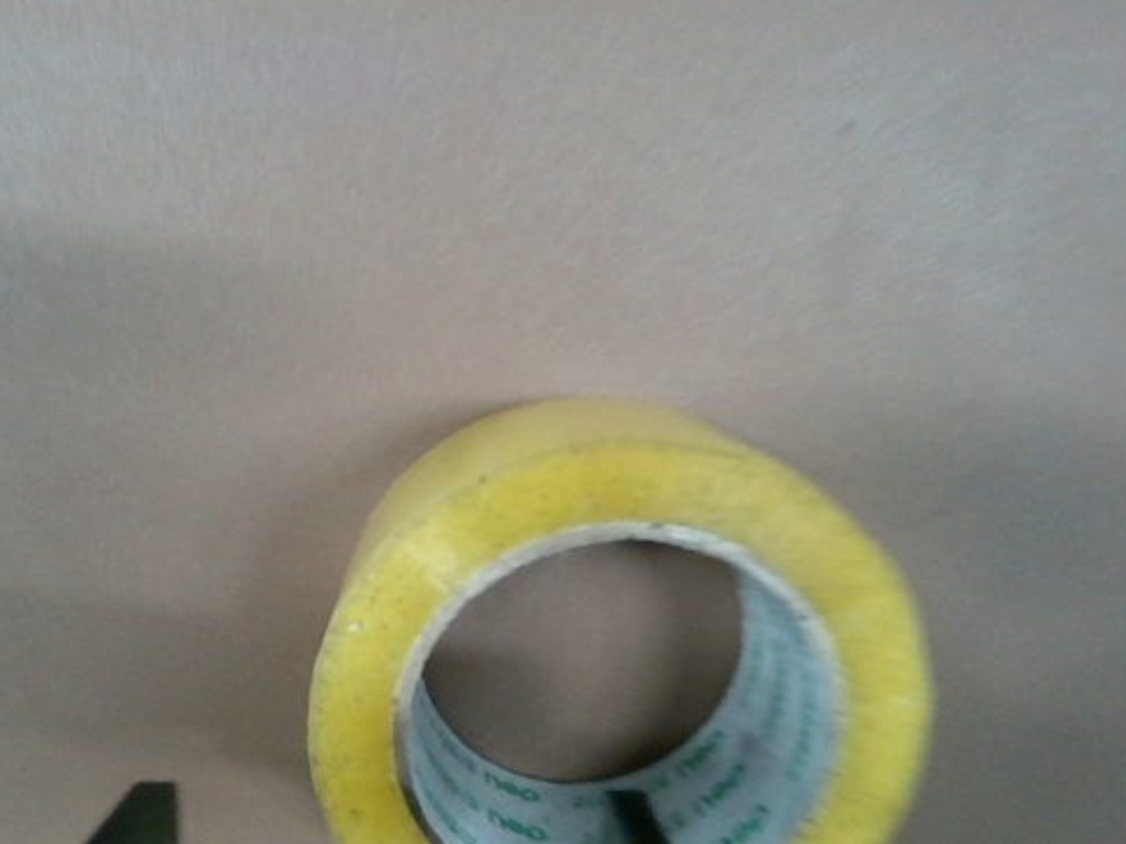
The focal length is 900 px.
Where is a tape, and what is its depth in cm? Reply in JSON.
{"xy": [780, 803], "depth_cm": 16.7}
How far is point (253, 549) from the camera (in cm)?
19.7
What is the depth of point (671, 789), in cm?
19.7
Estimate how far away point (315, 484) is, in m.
0.193
